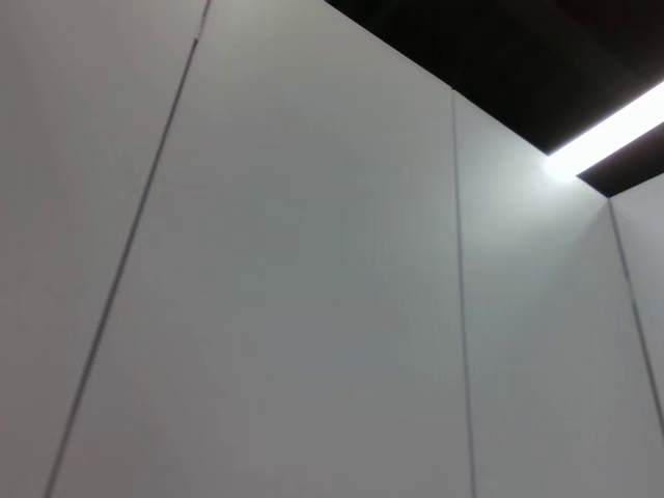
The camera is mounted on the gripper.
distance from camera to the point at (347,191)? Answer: 706 millimeters.
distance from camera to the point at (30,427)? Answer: 429 millimeters.
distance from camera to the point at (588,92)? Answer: 2379 millimeters.
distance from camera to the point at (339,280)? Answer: 639 millimeters.
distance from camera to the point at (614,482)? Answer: 739 millimeters.
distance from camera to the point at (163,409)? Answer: 482 millimeters.
